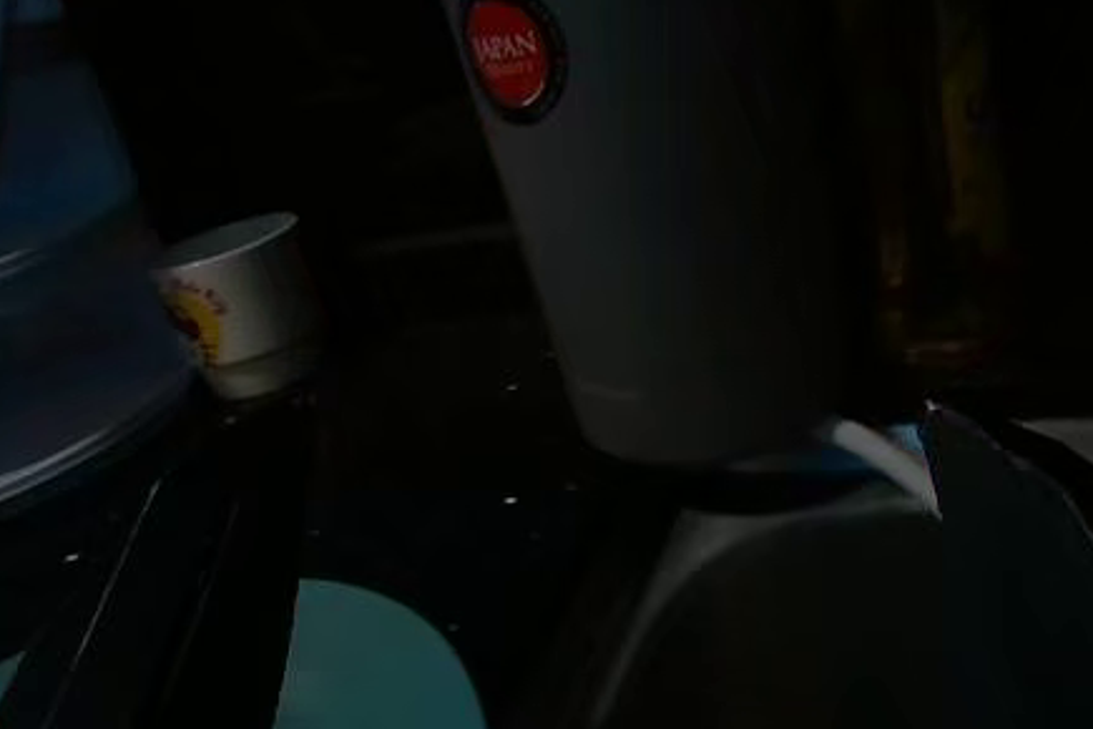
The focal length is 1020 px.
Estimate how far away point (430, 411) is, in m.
0.465
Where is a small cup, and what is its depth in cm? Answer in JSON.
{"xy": [234, 282], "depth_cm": 51.7}
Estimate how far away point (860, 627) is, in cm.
35.3
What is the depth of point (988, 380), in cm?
37.1
